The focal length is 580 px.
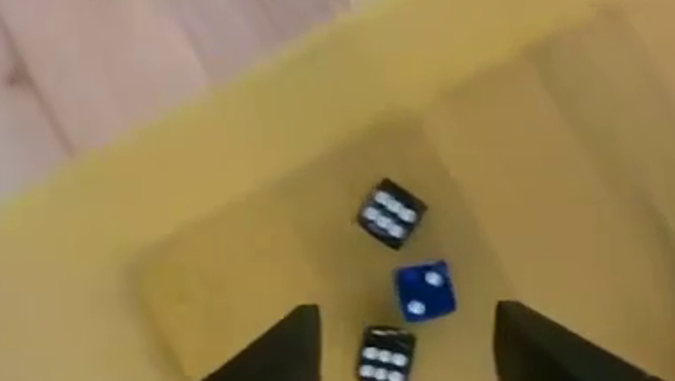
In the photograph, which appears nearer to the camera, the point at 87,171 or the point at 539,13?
the point at 539,13

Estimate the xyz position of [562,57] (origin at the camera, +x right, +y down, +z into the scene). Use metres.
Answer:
(0.058, -0.034, 0.149)

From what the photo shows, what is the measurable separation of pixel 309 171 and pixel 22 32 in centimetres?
9.3

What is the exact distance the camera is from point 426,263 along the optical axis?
0.505ft

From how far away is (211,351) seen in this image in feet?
0.537

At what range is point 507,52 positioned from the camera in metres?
0.151

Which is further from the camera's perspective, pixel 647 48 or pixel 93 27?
pixel 93 27

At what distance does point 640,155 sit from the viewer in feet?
0.478

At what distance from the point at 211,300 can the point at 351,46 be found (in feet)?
0.262

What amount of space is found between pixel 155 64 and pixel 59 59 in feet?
0.095

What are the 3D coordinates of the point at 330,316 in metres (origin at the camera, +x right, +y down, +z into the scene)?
(-0.002, 0.035, 0.158)

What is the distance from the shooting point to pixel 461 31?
154 mm

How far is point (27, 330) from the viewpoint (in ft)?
0.569

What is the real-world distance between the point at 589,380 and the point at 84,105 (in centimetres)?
15.2

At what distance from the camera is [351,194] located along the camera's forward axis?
15.8 cm

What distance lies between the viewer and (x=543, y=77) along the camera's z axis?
0.150 metres

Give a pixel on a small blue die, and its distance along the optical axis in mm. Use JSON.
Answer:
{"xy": [424, 291], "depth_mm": 145}
